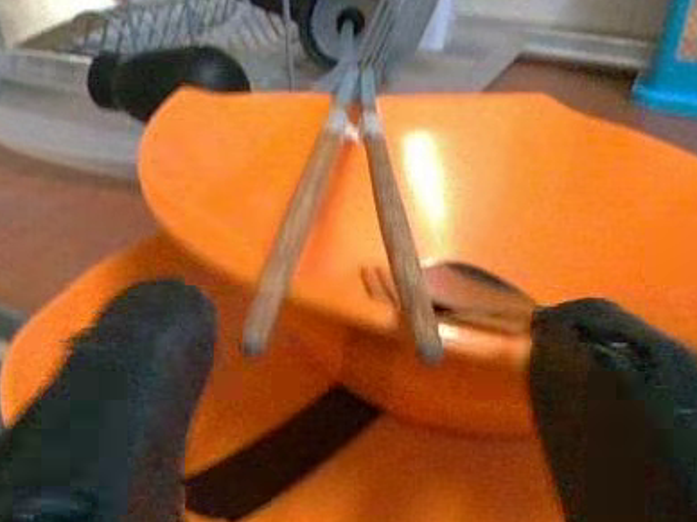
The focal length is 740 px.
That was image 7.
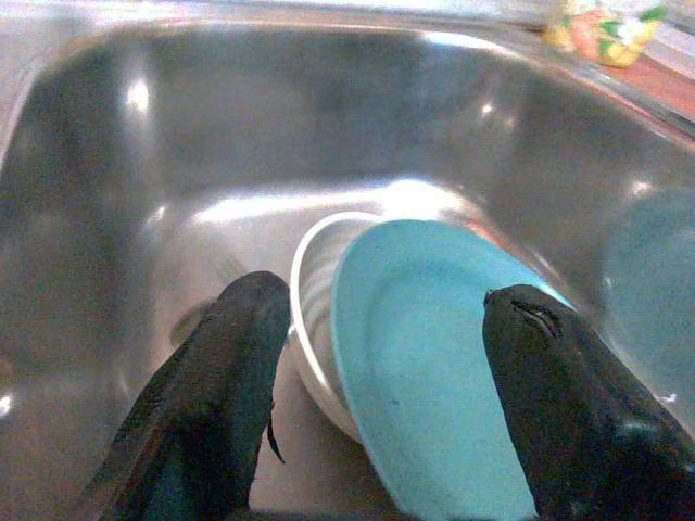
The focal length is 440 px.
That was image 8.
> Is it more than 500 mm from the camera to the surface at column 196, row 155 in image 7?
no
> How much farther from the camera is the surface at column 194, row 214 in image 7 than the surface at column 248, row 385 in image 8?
90 mm
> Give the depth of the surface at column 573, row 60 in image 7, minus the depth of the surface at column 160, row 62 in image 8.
400 mm
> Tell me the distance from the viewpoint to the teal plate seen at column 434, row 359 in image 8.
approximately 239 mm
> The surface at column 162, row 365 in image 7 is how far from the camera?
approximately 77 mm
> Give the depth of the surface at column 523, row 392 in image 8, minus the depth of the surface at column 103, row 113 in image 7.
-284 mm
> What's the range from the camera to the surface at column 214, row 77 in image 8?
approximately 301 mm
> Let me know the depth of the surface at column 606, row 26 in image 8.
approximately 360 mm
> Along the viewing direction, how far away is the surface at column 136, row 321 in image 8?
approximately 264 mm
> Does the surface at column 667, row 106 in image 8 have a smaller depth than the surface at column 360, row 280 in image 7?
no
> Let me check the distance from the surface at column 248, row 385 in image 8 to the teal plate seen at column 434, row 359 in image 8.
approximately 183 mm
